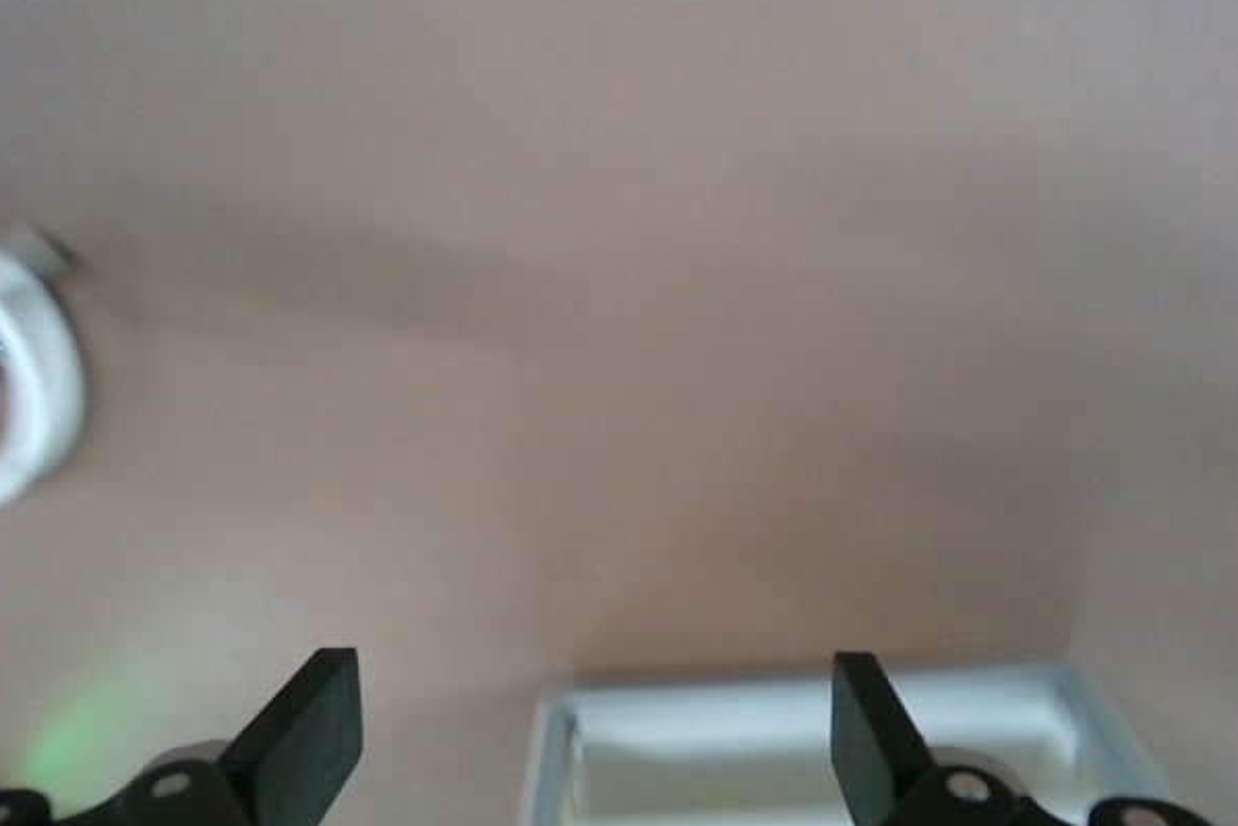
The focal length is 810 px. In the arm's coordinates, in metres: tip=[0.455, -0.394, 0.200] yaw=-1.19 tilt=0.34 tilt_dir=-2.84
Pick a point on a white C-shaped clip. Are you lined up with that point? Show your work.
White C-shaped clip: at (34, 346)
Spot straight below the gripper: (634, 338)
Gap right in the image ~ -0.258 m
Gap up in the image ~ 0.005 m
Image right, in the arm's axes = (cos(yaw), sin(yaw)) = (cos(-1.19), sin(-1.19)) = (0.372, -0.928)
Image up, in the arm's axes = (-sin(yaw), cos(yaw)) = (0.928, 0.372)
Move = gap right * image right + gap up * image up = -0.258 * (0.372, -0.928) + 0.005 * (0.928, 0.372) = (-0.091, 0.241) m
Goal = tip + move = (0.455, -0.394) + (-0.091, 0.241) = (0.364, -0.153) m
Length of the move = sqrt((-0.091)**2 + 0.241**2) = 0.258 m
Lined up (within 0.02 m)? 0.258 >= 0.02, so no
